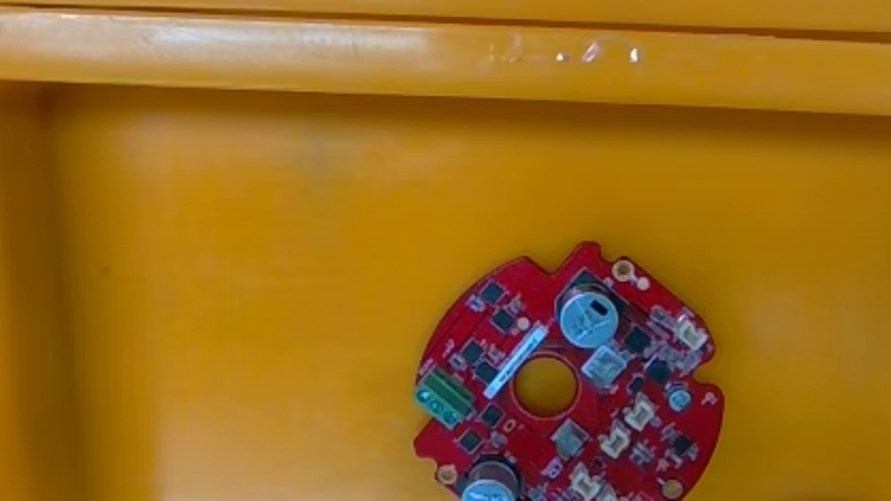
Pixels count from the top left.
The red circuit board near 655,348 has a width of 9cm.
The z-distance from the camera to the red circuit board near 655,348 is 25cm.
